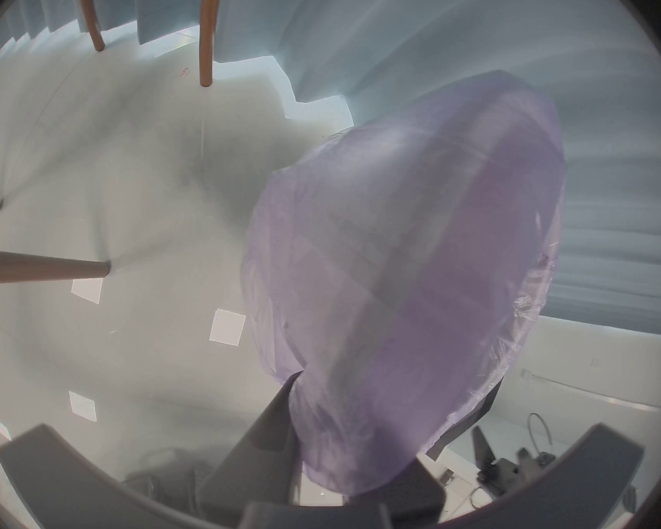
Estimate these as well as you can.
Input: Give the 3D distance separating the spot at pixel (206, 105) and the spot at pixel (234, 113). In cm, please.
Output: about 6.2 cm
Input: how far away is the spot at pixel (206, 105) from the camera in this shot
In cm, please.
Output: about 29.7 cm
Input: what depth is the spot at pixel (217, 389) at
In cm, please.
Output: about 33.9 cm
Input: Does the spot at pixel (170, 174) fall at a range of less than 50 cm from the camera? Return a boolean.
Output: true
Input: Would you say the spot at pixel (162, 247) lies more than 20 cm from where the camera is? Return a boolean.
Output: true
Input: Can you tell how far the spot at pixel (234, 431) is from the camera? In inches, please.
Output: about 13.9 in
